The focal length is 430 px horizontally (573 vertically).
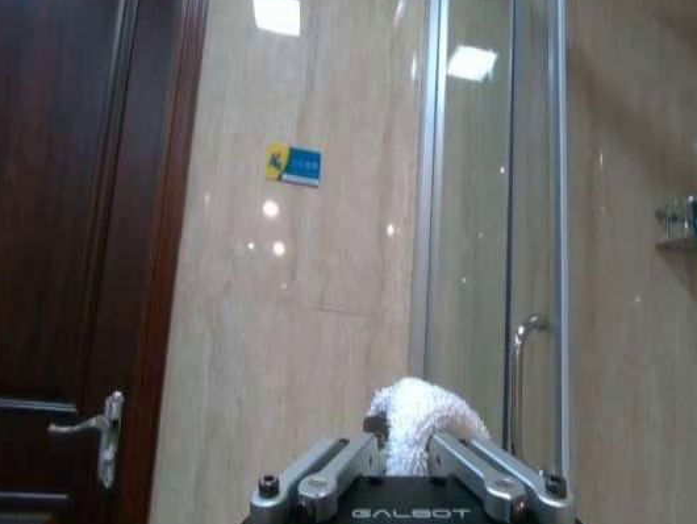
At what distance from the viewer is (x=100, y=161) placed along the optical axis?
3.349 ft

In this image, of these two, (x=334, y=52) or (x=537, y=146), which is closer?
(x=537, y=146)

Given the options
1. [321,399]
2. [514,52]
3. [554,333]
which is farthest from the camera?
[321,399]

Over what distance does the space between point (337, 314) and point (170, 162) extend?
1.393ft

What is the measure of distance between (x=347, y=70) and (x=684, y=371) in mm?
1020

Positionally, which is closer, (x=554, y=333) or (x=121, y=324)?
(x=554, y=333)

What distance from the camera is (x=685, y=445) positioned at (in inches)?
39.47

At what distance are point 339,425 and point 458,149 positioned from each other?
0.553 metres

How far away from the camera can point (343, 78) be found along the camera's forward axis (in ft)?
3.372

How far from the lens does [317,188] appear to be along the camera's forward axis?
3.210ft

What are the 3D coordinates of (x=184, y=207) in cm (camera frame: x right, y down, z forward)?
(-33.8, -8.4, 92.2)

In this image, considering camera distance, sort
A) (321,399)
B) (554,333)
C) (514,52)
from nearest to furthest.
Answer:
1. (554,333)
2. (514,52)
3. (321,399)

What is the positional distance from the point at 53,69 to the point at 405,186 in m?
0.830

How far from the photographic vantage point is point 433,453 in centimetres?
16.8

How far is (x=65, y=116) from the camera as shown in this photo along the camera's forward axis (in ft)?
3.368

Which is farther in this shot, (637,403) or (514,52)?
(637,403)

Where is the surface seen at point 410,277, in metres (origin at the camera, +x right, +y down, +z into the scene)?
(0.145, 0.026, 0.968)

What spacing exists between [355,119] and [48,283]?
2.396 ft

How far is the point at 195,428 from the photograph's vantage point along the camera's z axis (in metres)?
0.871

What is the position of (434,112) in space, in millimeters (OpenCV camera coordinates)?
(207, -264, 1015)

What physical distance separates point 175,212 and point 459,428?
846mm

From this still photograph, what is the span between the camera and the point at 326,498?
12.5 centimetres

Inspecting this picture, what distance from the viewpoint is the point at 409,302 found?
959 millimetres
